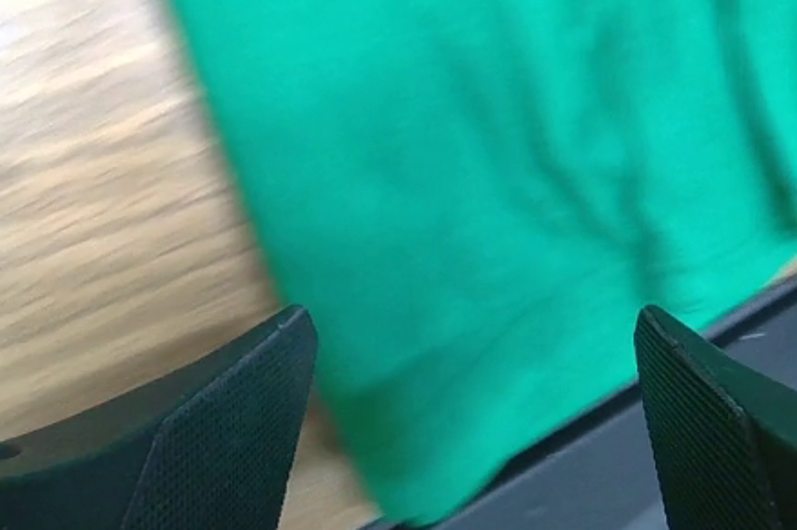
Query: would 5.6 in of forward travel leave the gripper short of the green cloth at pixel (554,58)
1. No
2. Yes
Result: 1
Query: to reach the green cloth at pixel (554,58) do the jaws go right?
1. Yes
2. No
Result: 1
